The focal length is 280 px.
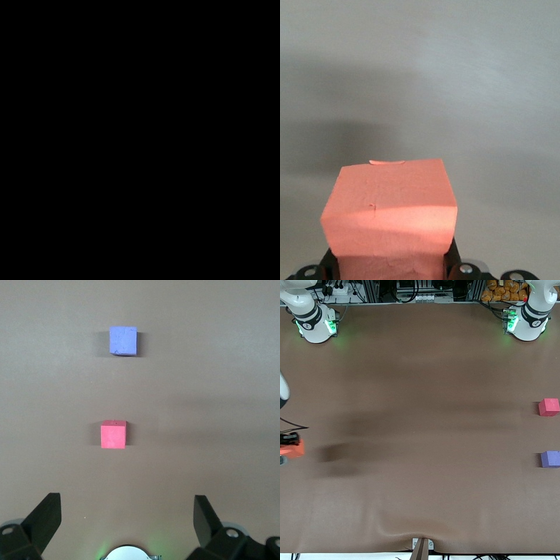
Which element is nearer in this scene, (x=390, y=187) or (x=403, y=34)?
(x=390, y=187)

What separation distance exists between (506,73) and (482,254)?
0.760 feet

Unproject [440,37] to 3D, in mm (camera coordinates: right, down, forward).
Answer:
(22, -111, 302)

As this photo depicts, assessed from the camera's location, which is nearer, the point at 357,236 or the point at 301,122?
the point at 357,236

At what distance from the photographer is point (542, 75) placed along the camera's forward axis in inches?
12.36

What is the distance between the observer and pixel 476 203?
347mm

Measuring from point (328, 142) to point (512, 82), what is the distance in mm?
224

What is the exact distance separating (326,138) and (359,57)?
0.10m

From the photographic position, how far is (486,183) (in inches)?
13.45

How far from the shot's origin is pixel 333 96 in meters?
0.31

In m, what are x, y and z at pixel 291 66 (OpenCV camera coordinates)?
(-0.143, -0.083, 0.304)

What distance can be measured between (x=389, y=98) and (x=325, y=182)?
0.13 m

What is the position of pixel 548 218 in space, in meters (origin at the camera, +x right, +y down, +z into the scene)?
(0.165, 0.101, 0.354)

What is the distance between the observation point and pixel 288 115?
1.038 ft

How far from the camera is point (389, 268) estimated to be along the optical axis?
13.0 centimetres

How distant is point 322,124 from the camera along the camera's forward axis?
320 millimetres

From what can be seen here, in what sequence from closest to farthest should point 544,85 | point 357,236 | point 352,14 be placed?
point 357,236
point 352,14
point 544,85

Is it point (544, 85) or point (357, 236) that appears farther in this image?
point (544, 85)

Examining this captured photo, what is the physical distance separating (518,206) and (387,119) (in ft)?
0.65

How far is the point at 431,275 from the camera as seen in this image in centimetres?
13.1

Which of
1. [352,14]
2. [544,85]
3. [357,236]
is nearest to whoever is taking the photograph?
[357,236]

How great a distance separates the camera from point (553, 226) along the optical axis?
0.36 m

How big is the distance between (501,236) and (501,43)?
0.24 meters
